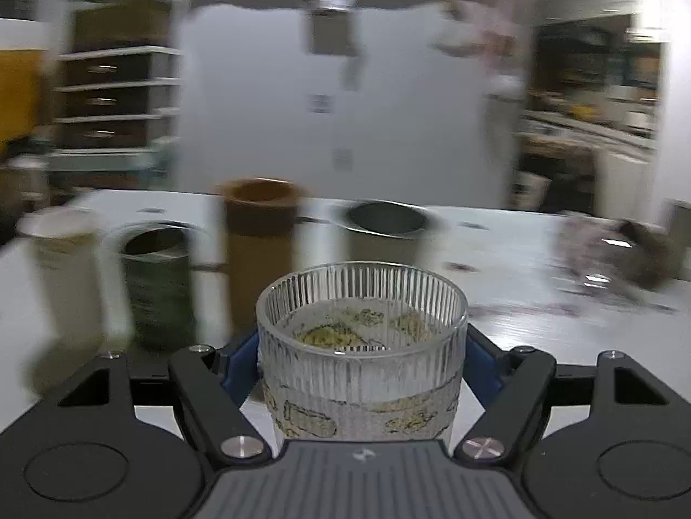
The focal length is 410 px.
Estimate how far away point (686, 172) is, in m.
1.493
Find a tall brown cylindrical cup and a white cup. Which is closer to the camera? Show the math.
Tall brown cylindrical cup: pixel (258, 207), depth ≈ 26.5 cm
White cup: pixel (64, 235), depth ≈ 22.5 cm
Compare the depths: 22.5 < 26.5
Closer to the camera: white cup
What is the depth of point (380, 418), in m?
0.101
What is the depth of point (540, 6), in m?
2.869
